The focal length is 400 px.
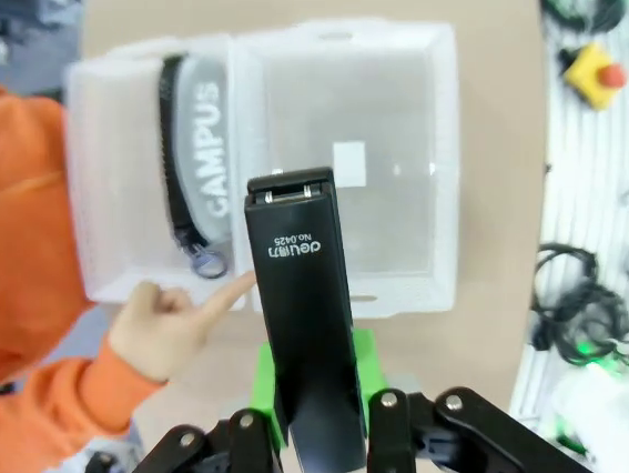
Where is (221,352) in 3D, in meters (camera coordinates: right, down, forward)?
(-0.122, 0.152, 0.503)

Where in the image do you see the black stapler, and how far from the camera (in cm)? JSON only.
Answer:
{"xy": [305, 308], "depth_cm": 13.7}

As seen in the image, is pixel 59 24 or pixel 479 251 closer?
pixel 479 251

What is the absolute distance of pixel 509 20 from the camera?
401mm

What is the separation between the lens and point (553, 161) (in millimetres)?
565

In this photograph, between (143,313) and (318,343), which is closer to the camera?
(318,343)

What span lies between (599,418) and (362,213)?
54.5 cm

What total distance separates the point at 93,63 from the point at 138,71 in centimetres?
5.8

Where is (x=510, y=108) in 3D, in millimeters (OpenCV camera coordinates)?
(237, -155, 429)

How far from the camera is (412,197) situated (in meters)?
0.45

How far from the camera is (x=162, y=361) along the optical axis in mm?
308

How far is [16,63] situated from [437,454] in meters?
1.95

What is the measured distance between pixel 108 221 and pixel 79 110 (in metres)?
0.15

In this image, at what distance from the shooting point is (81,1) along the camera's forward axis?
1225 mm

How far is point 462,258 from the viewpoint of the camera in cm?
47.6

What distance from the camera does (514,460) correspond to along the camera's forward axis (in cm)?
8.0

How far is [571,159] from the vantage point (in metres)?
0.56

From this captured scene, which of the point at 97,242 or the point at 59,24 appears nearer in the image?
the point at 97,242
